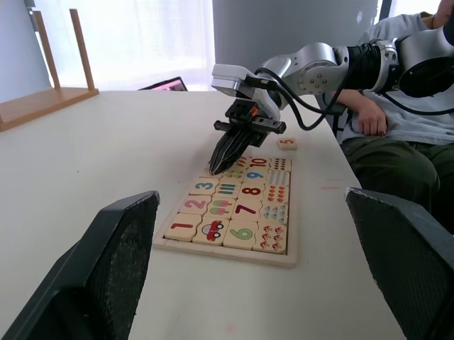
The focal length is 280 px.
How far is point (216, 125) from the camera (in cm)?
40.6
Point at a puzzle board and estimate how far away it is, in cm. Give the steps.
Location: (230, 215)
Edges: (173, 209), (289, 212)
Apparent span = √((289 − 173)² + (212 − 209)²) = 116 px
Actual span ≈ 12.2 cm
Depth = focal length × actual span / apparent span = 280 × 12.2 / 116 = 29.4 cm
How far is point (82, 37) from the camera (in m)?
0.732
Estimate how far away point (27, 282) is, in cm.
22.2
